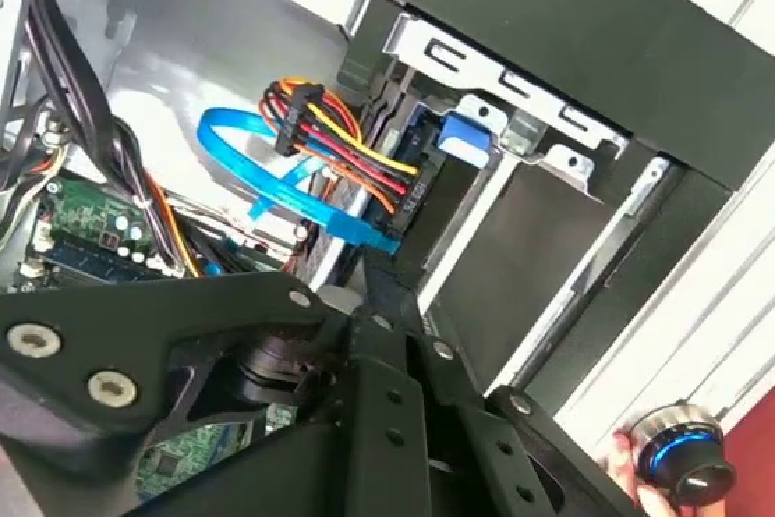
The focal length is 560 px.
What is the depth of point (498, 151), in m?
0.188
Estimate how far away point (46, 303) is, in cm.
7.5
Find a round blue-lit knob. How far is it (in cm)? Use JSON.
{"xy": [683, 453], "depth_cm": 40.5}
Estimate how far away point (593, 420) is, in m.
0.439
